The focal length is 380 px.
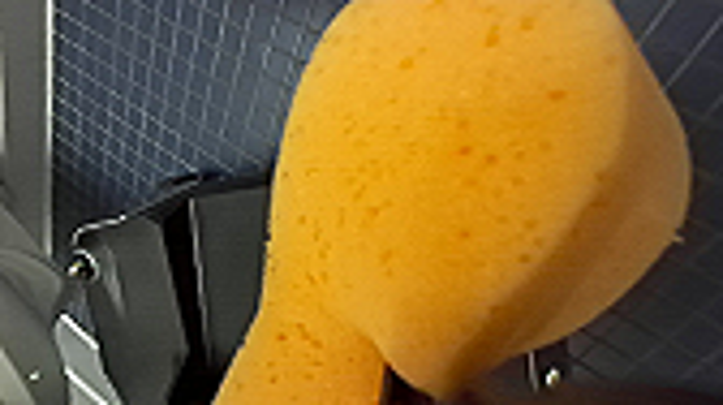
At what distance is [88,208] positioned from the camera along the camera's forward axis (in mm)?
1024

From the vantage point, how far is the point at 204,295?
1.735ft

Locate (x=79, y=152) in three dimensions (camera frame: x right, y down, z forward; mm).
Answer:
(-698, -136, 959)

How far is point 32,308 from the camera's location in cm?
71.9

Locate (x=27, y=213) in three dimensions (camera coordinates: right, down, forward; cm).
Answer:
(-90.2, 2.1, 104.0)

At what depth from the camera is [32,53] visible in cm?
84.8

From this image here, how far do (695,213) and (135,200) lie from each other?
1059 millimetres

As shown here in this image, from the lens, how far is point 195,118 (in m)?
0.752

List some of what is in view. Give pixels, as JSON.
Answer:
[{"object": "orange sponge", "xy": [475, 183]}]

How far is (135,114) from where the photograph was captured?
824mm

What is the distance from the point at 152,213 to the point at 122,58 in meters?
0.473

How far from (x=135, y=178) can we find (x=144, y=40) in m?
0.321

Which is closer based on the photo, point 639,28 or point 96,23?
point 639,28

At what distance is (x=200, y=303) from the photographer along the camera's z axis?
20.84 inches

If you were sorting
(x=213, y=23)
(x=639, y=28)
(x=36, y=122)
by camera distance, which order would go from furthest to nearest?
(x=36, y=122) > (x=213, y=23) > (x=639, y=28)

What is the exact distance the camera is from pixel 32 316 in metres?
0.699

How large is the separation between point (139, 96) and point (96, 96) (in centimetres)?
14.7

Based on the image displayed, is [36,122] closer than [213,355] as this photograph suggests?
No
